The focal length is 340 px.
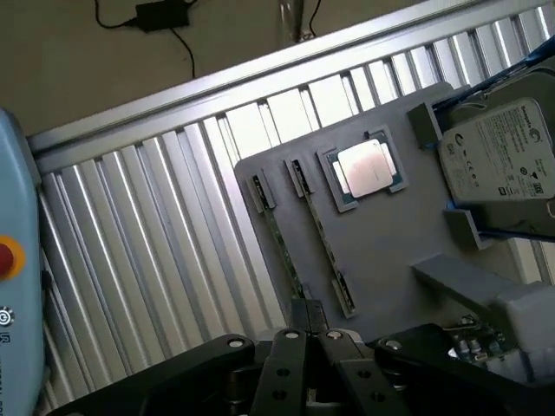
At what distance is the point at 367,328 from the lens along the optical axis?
309mm

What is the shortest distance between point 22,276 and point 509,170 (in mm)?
372

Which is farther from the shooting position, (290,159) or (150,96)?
(150,96)

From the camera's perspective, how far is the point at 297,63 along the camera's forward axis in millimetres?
312

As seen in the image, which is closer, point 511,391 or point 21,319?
point 511,391

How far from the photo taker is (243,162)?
0.309 m

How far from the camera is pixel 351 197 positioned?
0.968 ft

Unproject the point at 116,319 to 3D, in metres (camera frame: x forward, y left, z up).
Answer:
(0.322, 0.152, -0.102)

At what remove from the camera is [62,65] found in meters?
1.205

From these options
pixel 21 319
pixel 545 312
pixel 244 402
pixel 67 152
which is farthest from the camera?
pixel 67 152

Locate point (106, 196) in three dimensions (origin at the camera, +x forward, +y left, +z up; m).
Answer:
(0.318, 0.160, 0.015)

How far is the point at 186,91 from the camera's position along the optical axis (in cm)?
31.1

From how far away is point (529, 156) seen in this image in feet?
0.649

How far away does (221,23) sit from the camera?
118.1 centimetres

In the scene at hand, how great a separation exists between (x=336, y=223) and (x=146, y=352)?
0.706 feet

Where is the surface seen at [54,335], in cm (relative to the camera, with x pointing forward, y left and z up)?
(32.2, 21.3, -11.8)

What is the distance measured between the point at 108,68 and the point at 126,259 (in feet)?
3.714

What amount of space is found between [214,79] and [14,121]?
172mm

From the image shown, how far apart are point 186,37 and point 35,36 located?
550 millimetres

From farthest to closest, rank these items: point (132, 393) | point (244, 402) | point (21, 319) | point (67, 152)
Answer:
point (67, 152)
point (21, 319)
point (244, 402)
point (132, 393)

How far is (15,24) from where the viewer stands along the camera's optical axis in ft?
3.965

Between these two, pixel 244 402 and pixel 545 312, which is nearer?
pixel 244 402

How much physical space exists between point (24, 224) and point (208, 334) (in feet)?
0.598
